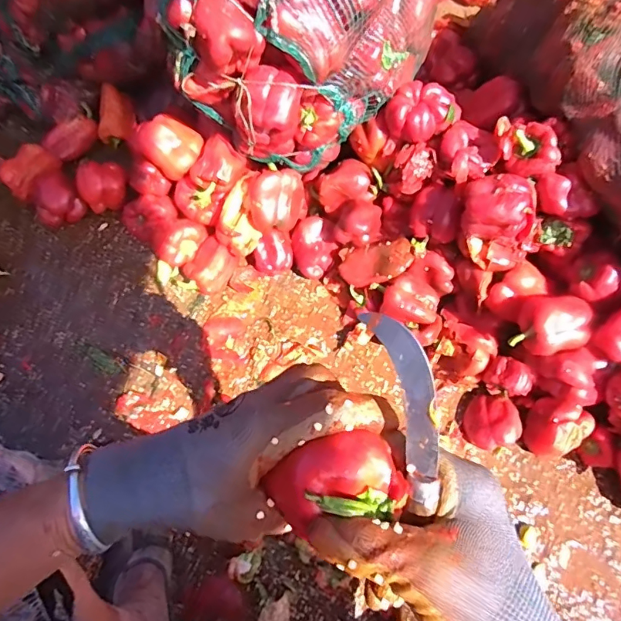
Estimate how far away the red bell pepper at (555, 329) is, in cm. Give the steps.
Edge pixels: (516, 322), (593, 322)
Real size ≈ 10.8 cm
Size in pixels = 593 - 516 = 77 px
Focal length ≈ 470 px
Distance from the camera = focal length · real size / size in pixels = 470 · 10.8 / 77 = 65.9 cm
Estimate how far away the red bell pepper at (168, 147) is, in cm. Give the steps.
Edge pixels: (138, 125), (189, 170)
Real size ≈ 11.7 cm
Size in pixels = √((189 - 138)² + (170 - 125)²) = 68 px
Distance from the camera = focal length · real size / size in pixels = 470 · 11.7 / 68 = 80.9 cm
